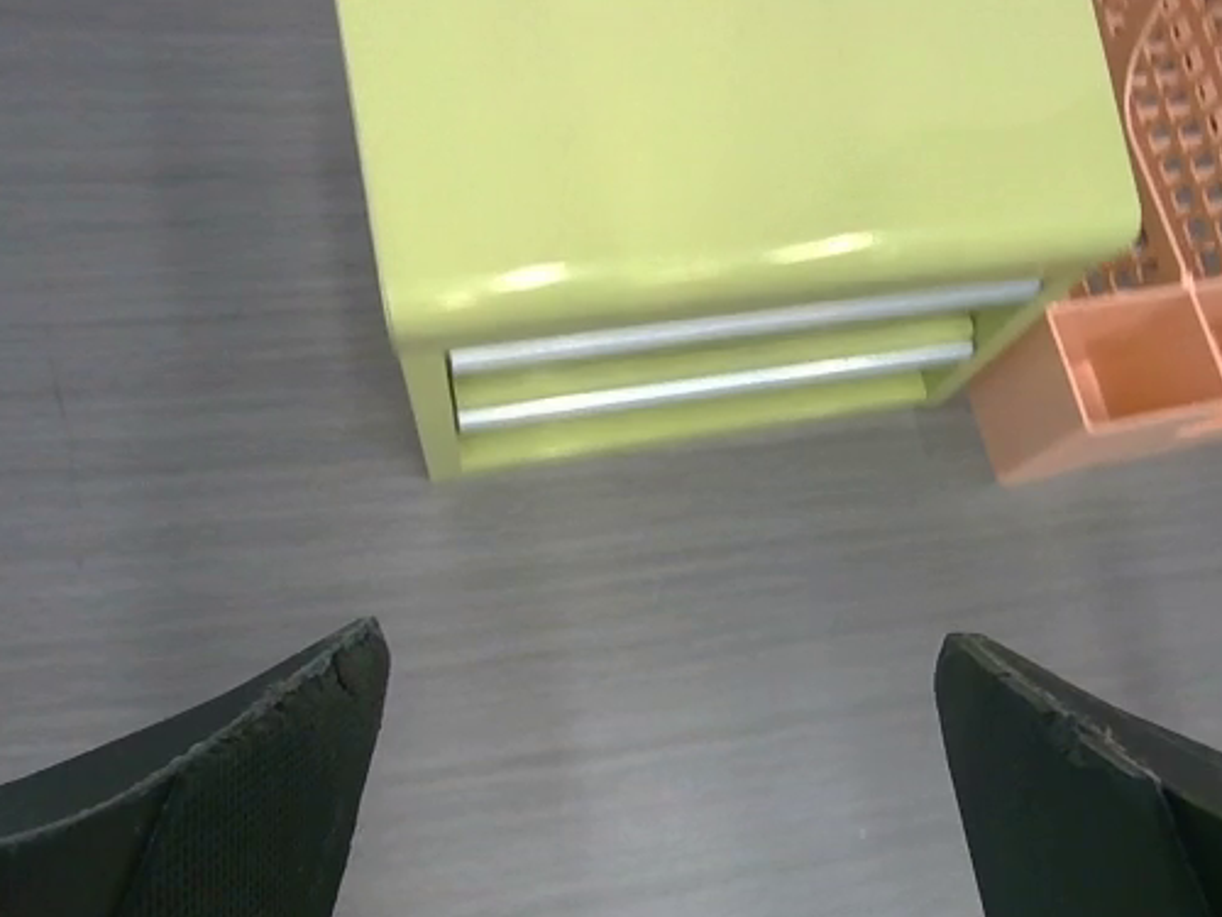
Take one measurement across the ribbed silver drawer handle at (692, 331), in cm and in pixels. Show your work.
Physical size ≈ 23.6 cm
Edges: (451, 363), (1040, 287)
Size in the image = √((1040 − 451)² + (363 − 287)²) = 594 px
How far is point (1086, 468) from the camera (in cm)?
53.5
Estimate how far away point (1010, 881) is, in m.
0.119
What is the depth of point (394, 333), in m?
0.304
